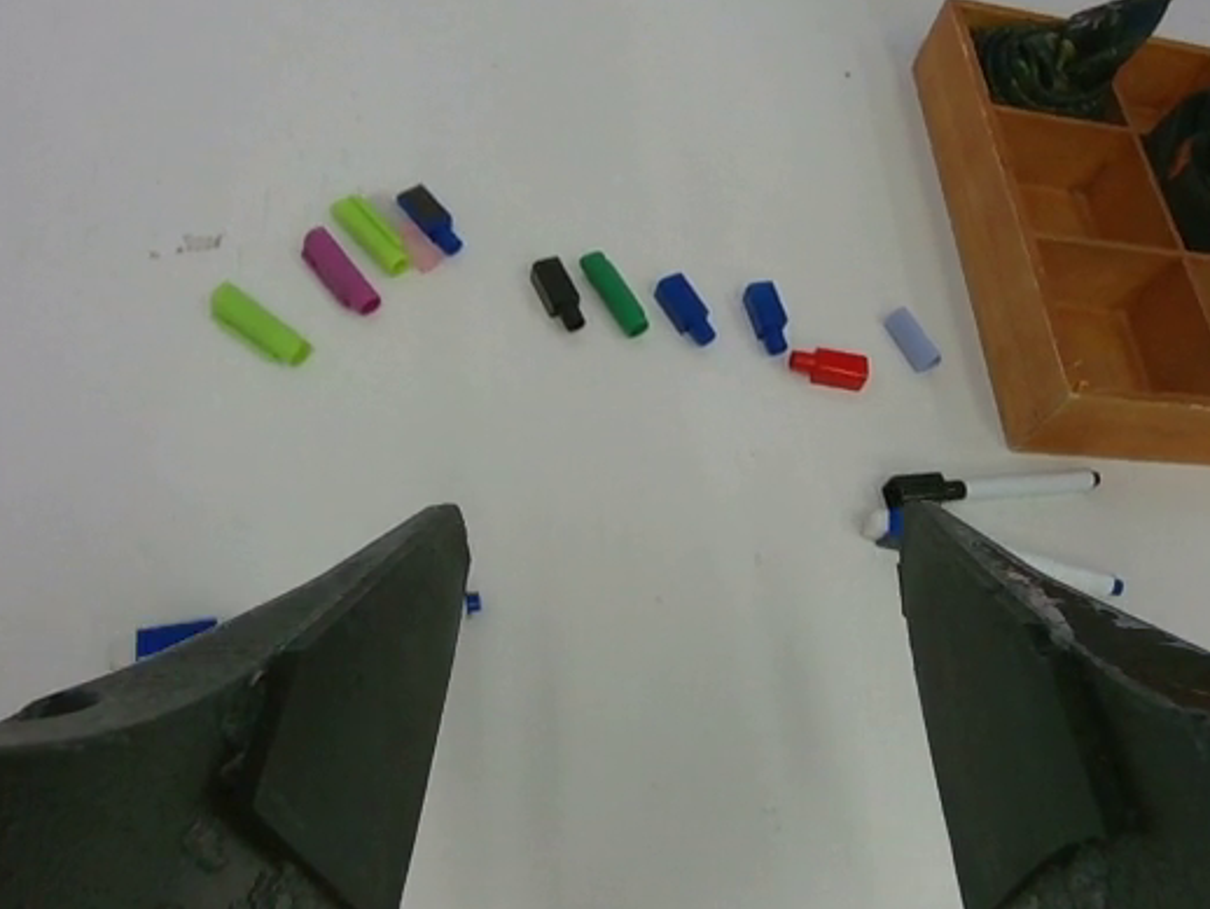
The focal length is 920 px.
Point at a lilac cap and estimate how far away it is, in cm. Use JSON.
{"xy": [323, 255], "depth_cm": 36.5}
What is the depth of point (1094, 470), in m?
0.401
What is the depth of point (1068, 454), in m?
0.412
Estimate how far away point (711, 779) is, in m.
0.305
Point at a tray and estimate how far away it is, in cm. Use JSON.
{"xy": [1134, 344], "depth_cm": 45.5}
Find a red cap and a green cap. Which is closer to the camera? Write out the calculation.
Red cap: at (832, 368), depth ≈ 39.5 cm
Green cap: at (241, 314), depth ≈ 34.3 cm
Comparison: 34.3 < 39.5
Answer: green cap
